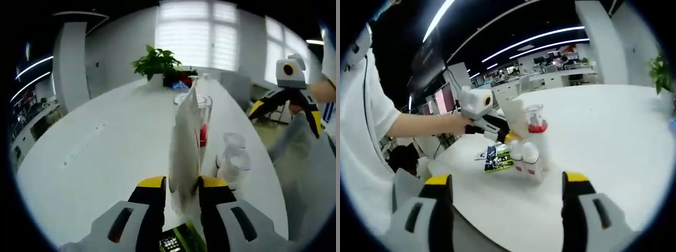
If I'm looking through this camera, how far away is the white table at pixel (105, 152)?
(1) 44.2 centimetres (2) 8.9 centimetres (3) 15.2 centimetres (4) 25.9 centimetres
4
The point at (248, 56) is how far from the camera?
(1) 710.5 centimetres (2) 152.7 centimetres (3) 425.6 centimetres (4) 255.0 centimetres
2
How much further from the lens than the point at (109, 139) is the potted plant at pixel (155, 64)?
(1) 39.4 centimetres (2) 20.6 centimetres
1
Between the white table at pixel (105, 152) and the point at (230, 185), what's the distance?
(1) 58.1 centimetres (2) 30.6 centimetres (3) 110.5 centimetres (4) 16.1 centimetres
2
